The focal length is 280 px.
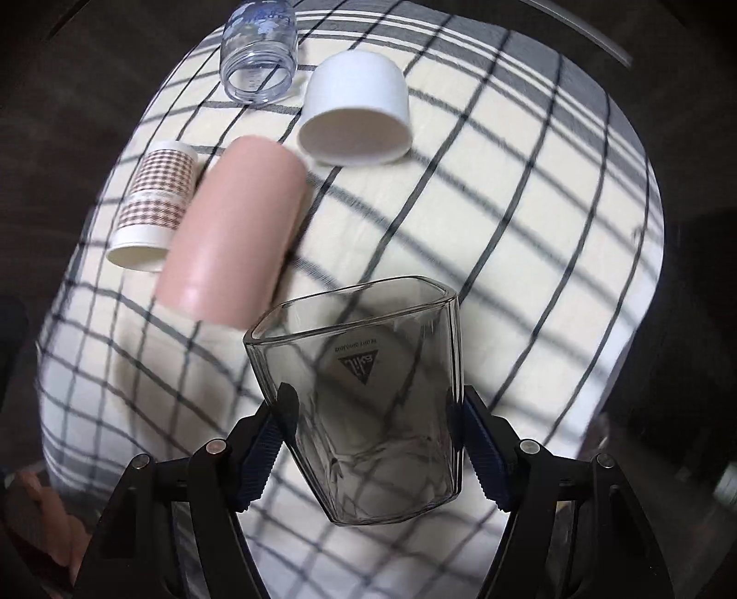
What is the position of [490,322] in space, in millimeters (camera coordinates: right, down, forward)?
(84, 4, 191)

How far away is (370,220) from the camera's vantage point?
0.196 m

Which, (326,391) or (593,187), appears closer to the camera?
(326,391)

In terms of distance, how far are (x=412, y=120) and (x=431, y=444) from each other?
0.737ft

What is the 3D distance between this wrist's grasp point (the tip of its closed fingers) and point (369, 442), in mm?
42

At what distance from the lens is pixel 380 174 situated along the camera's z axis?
0.193 meters

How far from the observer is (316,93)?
0.135 metres

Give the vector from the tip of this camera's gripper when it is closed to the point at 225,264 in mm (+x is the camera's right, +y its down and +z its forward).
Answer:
(-84, -66, 13)

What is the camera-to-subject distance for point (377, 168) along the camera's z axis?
193mm

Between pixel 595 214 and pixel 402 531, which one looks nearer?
pixel 595 214

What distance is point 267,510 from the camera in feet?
0.703

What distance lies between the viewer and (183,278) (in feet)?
0.452

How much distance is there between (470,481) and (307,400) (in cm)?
18.2

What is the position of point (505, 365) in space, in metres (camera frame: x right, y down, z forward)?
(0.097, 0.036, 0.191)

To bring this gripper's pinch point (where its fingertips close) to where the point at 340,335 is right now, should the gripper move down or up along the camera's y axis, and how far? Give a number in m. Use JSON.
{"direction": "up", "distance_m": 0.031}

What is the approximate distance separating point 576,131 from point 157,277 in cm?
42.3

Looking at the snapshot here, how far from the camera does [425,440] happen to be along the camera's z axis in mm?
91

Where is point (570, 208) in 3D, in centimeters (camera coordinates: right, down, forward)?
(16.1, -8.9, 17.8)

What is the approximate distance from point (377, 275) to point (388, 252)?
18 mm

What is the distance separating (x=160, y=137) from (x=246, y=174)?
0.735 feet

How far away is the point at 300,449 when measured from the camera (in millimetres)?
90

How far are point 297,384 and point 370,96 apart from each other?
0.525 ft

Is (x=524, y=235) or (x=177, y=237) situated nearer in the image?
(x=177, y=237)

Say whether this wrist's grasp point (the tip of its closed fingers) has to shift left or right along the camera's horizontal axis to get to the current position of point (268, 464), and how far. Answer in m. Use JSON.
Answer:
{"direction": "left", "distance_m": 0.036}

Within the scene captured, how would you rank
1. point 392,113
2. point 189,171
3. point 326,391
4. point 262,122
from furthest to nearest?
point 262,122 > point 189,171 > point 392,113 > point 326,391

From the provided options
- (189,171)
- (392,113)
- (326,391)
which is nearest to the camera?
(326,391)

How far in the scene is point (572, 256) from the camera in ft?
0.592
